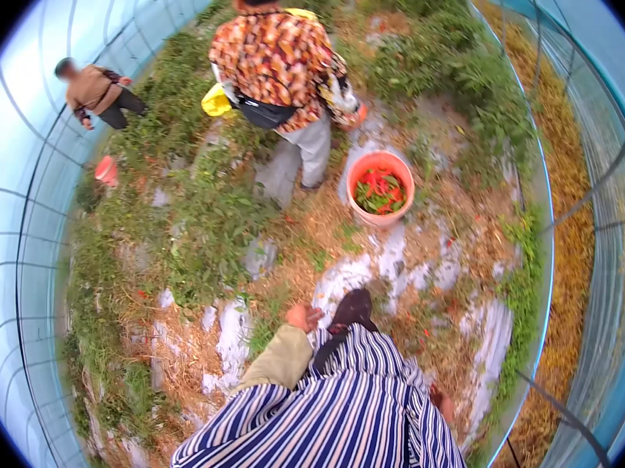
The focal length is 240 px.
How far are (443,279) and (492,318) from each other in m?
0.42

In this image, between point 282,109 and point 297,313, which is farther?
point 282,109

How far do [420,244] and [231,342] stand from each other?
4.253ft

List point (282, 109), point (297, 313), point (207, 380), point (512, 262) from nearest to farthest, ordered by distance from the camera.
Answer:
point (297, 313) < point (282, 109) < point (512, 262) < point (207, 380)

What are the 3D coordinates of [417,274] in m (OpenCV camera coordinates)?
(0.575, 0.223, 1.217)

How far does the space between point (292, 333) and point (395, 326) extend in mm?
840

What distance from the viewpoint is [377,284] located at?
1197 mm

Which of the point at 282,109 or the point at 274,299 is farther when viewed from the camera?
the point at 274,299

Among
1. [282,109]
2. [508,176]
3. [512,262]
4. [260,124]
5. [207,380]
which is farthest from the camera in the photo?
[207,380]

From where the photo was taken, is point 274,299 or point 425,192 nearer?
point 425,192

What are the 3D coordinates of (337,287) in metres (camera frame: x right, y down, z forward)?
(0.142, 0.298, 1.317)

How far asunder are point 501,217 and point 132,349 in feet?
9.55

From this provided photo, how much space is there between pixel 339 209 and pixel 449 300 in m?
0.83

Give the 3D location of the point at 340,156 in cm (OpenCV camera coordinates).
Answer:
(18.2, -51.2, 150.9)

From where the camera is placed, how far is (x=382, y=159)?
1.04m

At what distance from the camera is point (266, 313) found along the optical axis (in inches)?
54.08

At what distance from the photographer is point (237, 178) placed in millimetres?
1550

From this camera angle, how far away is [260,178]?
154.8 centimetres

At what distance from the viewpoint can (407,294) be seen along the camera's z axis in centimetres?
120.1

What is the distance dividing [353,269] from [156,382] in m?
1.87

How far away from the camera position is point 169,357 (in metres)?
1.42

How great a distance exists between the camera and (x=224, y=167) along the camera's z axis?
1382 millimetres

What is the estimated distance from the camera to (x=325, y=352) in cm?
39.1
